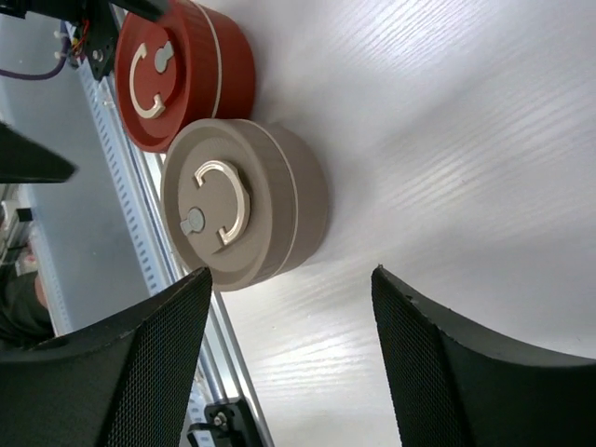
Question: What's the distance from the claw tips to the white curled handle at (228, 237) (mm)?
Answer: 95

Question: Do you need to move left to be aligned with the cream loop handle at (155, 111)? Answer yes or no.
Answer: yes

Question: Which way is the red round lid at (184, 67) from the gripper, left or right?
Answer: left

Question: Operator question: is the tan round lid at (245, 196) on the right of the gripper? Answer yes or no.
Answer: no

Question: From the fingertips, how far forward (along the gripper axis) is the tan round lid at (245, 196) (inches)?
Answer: 3.0

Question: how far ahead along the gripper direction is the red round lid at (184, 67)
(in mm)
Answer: 168

